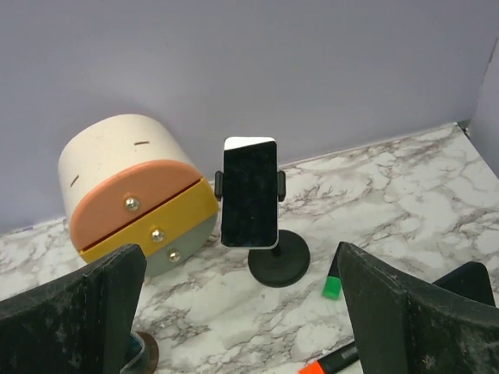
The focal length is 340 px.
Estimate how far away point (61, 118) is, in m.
0.612
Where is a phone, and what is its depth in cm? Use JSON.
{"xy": [250, 167], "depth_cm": 42.8}
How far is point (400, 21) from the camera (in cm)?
53.9
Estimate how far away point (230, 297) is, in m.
0.595
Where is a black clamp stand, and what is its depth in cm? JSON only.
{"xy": [279, 266], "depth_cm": 58.9}
